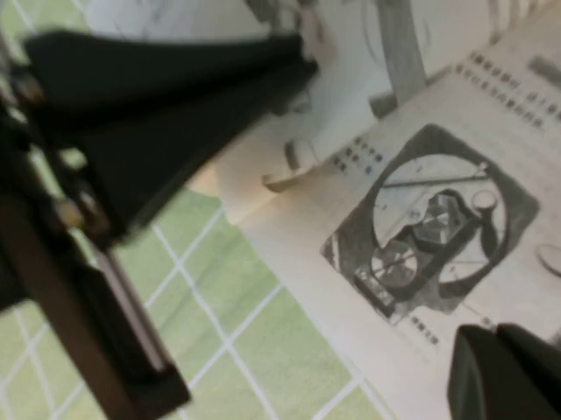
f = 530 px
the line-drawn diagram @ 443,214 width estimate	2 in
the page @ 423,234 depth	7 in
